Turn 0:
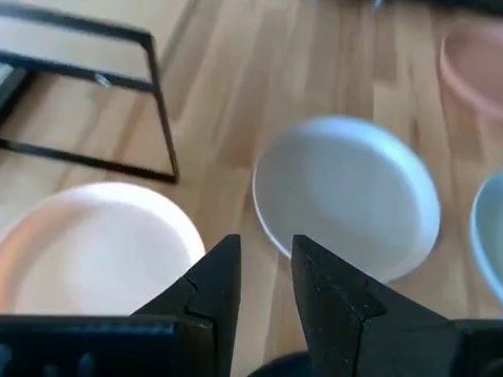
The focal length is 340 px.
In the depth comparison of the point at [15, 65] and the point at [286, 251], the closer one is the point at [15, 65].
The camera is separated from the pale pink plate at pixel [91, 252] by 30.6cm.
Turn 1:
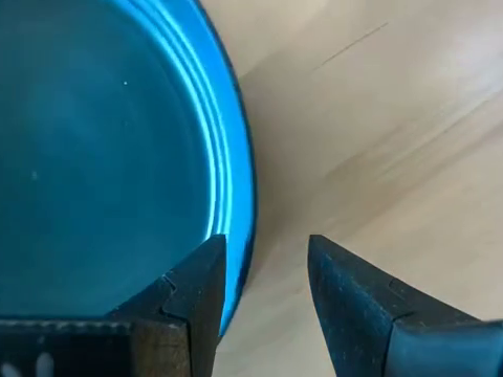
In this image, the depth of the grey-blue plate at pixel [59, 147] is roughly 13.6cm.
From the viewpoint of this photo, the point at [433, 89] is 11.3cm away.
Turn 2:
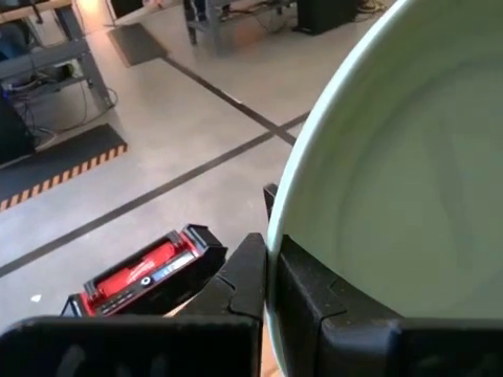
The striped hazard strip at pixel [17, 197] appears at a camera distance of 212.2cm.
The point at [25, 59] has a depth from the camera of 244.3cm.
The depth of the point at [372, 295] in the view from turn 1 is 6.7cm.
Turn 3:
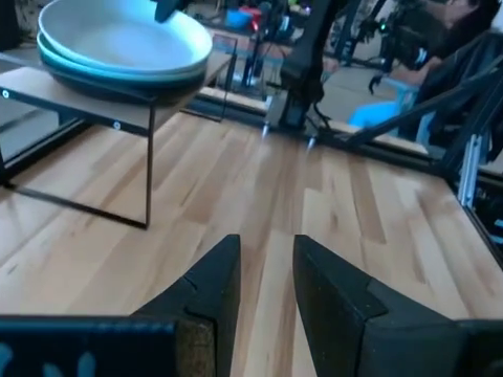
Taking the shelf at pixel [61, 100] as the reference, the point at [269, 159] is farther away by 31.7cm.
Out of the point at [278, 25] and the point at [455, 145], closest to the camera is the point at [455, 145].
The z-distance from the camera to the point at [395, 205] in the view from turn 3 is 63.6cm.
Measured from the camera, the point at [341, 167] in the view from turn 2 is 11.7cm away.
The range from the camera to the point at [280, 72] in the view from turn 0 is 44.8cm.
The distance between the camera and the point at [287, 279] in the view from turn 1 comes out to 13.4cm.
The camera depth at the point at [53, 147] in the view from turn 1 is 13.6cm.
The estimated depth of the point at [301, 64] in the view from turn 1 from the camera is 11.8cm.
